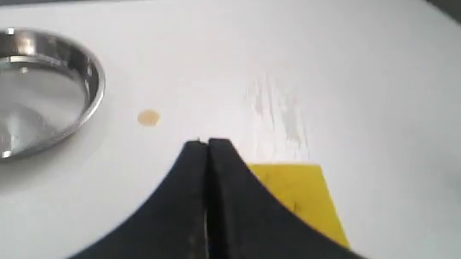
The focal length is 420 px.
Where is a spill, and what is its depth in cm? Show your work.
Position in the image: (149, 116)
Edge pixels: (138, 118), (160, 118)
Apparent size = 160 − 138 = 22 px
Real size ≈ 2.8 cm
Depth = focal length × real size / apparent size = 420 × 2.8 / 22 = 53.5 cm
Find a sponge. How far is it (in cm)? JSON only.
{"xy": [311, 196], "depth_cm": 40.8}
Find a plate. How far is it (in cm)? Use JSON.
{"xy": [91, 73], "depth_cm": 55.7}
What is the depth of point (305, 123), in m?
0.58
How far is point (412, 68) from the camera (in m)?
0.71
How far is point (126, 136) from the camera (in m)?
0.52
